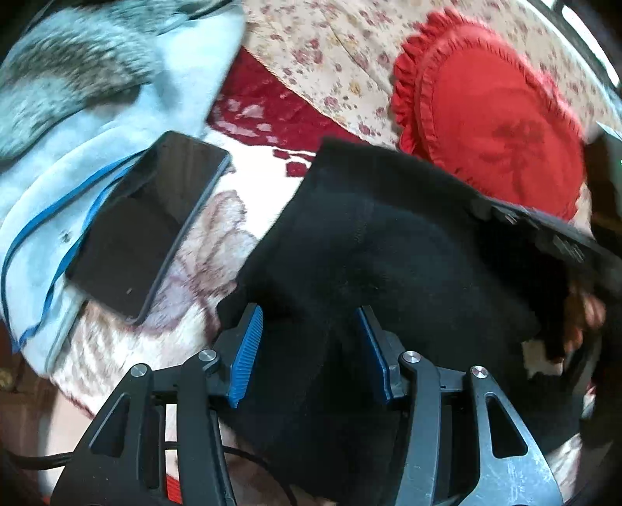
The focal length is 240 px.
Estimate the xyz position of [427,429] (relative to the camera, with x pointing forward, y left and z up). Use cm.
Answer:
(4.5, -3.2, -4.6)

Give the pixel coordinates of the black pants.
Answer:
(388, 249)

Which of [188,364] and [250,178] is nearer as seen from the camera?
[188,364]

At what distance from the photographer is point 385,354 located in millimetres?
80

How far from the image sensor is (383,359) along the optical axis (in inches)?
3.05

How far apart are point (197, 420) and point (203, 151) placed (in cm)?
19.7

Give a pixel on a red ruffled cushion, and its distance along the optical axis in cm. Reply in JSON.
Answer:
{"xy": [489, 113], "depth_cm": 21.3}

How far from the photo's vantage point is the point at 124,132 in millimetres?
138

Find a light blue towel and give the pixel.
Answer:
(116, 97)

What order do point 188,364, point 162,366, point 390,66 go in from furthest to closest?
point 390,66
point 162,366
point 188,364

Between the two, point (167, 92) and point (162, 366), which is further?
point (167, 92)

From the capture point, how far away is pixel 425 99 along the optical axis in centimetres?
25.6

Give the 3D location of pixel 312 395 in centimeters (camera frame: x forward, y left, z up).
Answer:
(10.4, -0.2, -6.9)

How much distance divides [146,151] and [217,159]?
2.66 inches

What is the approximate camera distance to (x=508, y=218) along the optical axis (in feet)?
0.472

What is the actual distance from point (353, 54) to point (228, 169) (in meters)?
0.343

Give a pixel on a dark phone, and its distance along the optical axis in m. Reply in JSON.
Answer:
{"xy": [154, 218], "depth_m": 0.143}

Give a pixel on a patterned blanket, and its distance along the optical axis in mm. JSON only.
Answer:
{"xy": [202, 241], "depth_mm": 151}

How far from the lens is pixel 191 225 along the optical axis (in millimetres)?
156

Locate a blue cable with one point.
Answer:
(46, 216)

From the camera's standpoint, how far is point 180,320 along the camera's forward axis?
124 mm

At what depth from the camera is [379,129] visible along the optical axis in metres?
0.367

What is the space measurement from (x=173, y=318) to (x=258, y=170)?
138 mm
